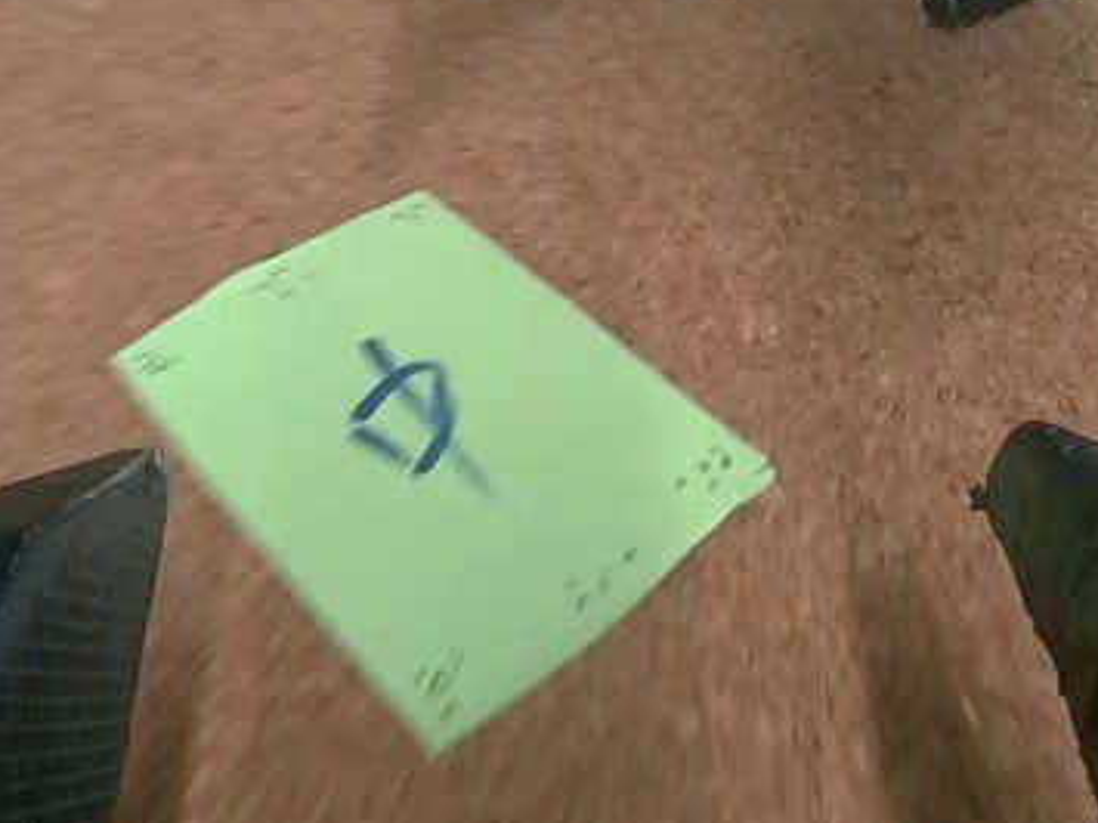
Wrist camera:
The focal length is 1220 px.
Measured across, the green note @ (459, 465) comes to 5.2 centimetres.
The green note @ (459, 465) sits 15.1 centimetres from the camera.
